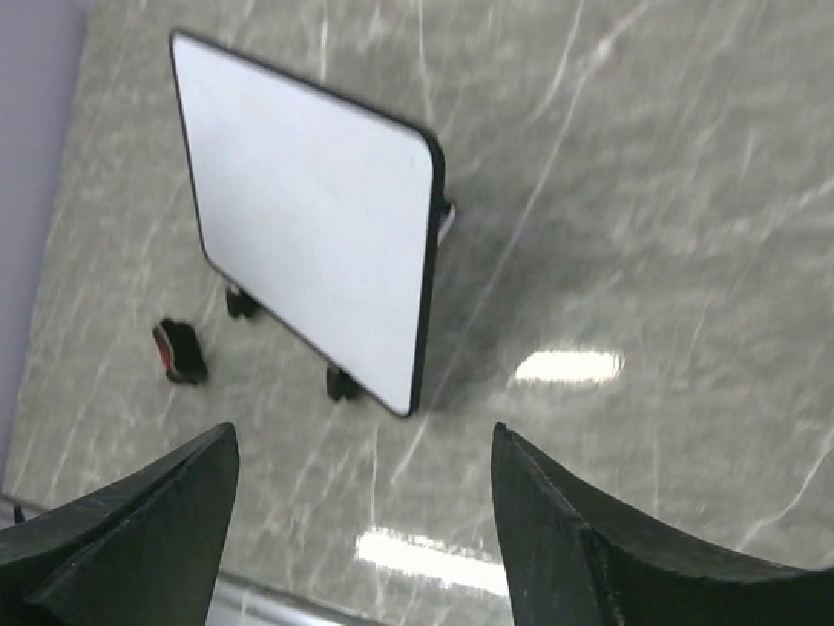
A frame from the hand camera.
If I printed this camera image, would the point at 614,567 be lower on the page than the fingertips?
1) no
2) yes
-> 2
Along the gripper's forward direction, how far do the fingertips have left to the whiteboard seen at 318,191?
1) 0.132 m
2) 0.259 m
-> 2
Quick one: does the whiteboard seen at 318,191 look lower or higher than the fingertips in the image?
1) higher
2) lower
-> 1
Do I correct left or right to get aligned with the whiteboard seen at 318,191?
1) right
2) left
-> 2
